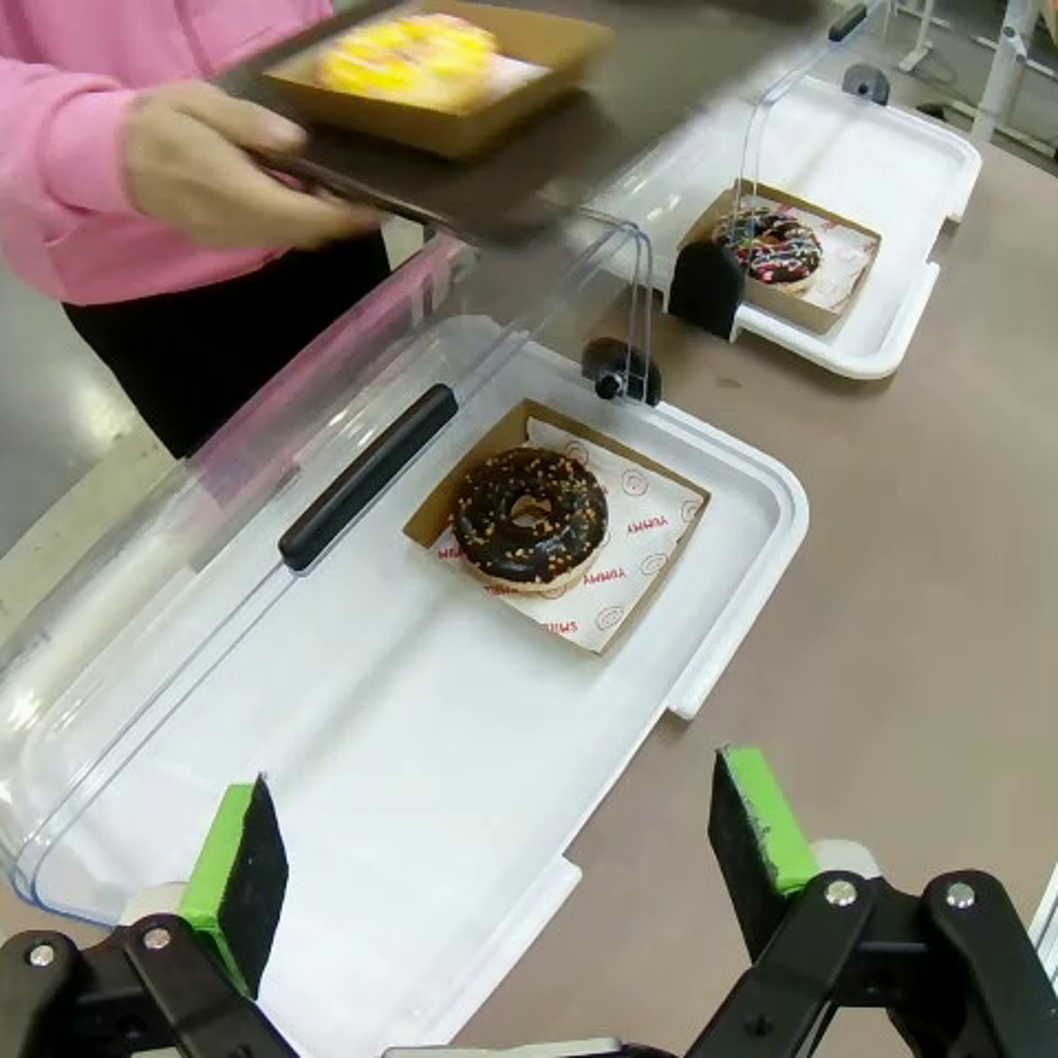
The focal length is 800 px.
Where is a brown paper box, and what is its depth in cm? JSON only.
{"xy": [426, 523], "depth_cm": 48.2}
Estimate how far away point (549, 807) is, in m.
0.411
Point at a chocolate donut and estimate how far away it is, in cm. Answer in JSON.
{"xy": [530, 508], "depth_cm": 48.2}
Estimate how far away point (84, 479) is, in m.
1.794
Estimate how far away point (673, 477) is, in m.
0.489
